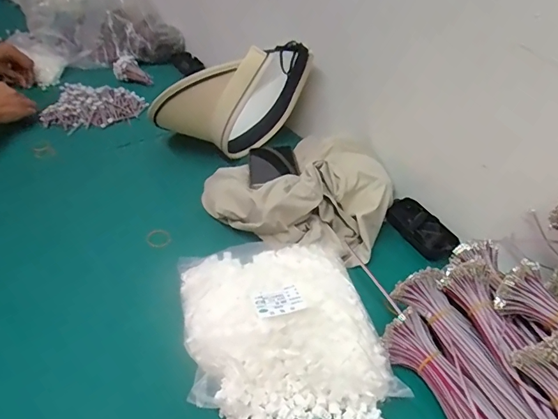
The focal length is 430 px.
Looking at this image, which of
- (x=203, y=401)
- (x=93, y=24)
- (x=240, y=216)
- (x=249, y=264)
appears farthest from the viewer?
(x=93, y=24)

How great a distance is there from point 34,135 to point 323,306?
612 mm

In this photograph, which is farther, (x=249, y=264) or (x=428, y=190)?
(x=428, y=190)

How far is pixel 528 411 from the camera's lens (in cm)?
36.5

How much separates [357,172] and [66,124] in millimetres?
575

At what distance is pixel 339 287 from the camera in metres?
0.449

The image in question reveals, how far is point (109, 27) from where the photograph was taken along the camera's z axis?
1.021 metres

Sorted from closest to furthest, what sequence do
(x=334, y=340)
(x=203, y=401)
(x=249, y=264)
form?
(x=203, y=401), (x=334, y=340), (x=249, y=264)

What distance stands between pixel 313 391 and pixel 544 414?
0.634ft

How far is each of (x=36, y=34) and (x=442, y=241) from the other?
38.29 inches

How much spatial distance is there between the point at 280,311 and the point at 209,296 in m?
0.081

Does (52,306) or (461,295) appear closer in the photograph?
(461,295)

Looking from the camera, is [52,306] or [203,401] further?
[52,306]

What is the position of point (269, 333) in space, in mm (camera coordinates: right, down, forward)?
(-9, 117, 405)

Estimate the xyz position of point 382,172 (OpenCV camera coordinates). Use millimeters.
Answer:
(143, -51, 594)

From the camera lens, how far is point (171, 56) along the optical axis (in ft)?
3.373

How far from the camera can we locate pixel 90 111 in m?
0.830

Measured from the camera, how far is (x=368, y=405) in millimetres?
400

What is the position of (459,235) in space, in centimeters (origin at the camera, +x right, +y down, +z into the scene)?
(24.1, 3.5, 57.3)

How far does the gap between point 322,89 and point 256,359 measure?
0.465 m

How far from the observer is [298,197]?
1.724 ft

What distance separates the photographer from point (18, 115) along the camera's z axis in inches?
30.43

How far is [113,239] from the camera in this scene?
843 mm
